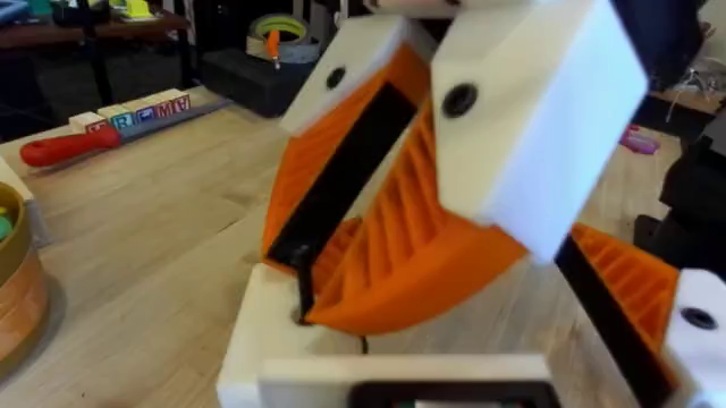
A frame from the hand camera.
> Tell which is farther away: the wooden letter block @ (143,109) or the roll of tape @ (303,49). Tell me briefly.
I think the roll of tape.
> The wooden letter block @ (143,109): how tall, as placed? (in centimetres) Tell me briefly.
It stands 3 centimetres high.
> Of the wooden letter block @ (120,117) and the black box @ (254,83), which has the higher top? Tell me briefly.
It's the black box.
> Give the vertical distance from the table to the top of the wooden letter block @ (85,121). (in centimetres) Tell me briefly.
It reaches 3 centimetres.
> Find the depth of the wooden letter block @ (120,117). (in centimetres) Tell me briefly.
It's about 55 centimetres away.
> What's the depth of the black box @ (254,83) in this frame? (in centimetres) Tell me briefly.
The black box @ (254,83) sits about 63 centimetres away.
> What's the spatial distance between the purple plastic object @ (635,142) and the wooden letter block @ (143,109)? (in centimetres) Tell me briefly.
approx 80 centimetres
